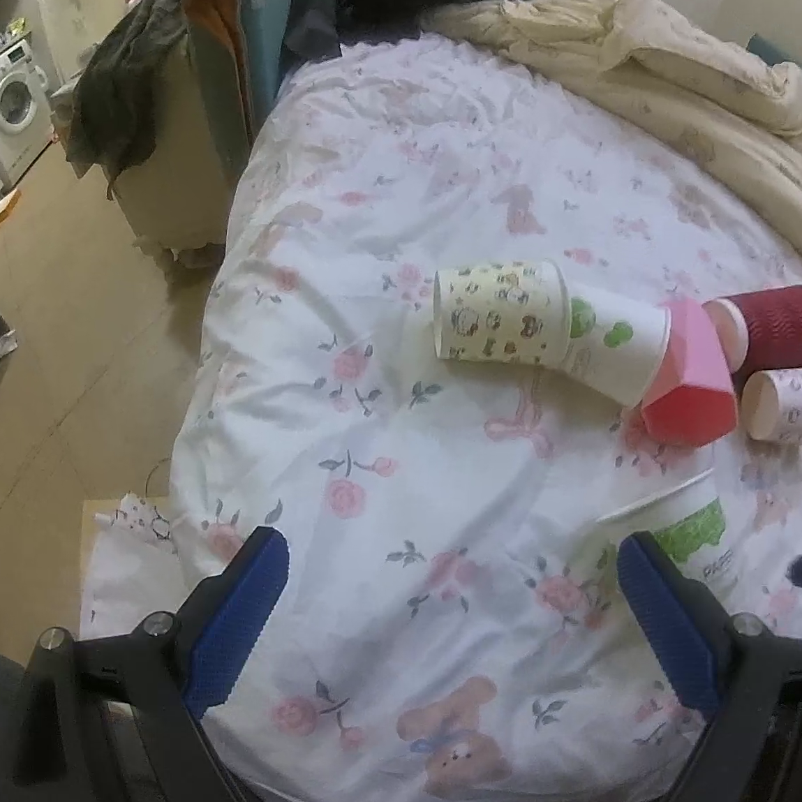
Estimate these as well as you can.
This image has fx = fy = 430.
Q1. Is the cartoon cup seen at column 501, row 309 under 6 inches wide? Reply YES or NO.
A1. YES

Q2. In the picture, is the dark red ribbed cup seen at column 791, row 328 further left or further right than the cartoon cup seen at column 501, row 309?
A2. Right

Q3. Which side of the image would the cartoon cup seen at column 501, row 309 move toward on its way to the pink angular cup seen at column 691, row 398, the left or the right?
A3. Right

